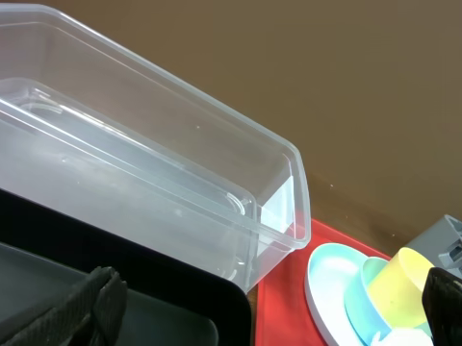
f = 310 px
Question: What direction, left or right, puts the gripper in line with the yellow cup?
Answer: Horizontally, the yellow cup is offset from the gripper to the right.

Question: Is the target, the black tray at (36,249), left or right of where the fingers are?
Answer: To bring the tool in line with the black tray, nudge it left.

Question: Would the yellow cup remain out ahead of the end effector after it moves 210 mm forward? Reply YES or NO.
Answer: NO

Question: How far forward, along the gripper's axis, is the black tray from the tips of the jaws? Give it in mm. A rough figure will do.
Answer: The gripper's remaining advance to be level with the black tray is 106 mm.

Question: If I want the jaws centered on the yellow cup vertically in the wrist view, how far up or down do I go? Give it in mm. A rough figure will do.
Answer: In the gripper frame, the vertical correction needed to align with the yellow cup is 170 mm down.

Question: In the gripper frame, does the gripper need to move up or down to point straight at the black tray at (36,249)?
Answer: For pointing at the black tray at (36,249), the required vertical shift in the gripper frame is down.

